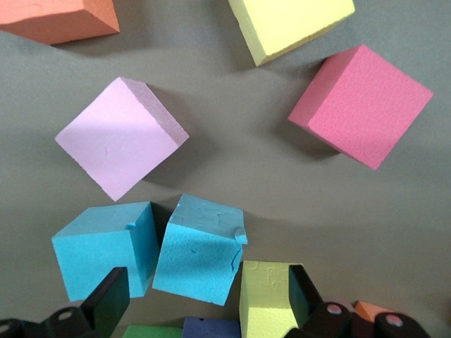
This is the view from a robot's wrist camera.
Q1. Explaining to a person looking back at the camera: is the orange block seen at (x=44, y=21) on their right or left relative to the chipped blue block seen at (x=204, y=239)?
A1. right

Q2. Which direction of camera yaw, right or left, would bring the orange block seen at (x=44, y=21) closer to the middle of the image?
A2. left

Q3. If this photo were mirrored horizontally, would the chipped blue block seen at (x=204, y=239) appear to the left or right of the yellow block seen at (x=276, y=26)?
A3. right

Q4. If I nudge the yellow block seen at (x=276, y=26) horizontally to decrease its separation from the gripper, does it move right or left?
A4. left

